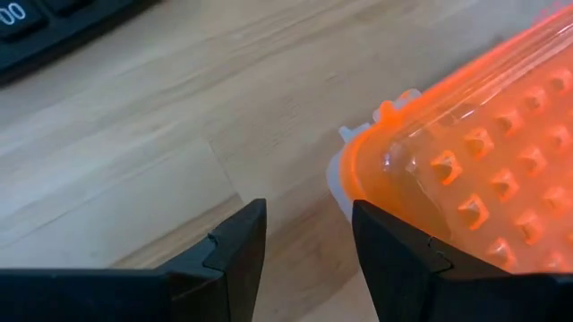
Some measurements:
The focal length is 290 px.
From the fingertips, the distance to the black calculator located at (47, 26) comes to 13.6 cm.
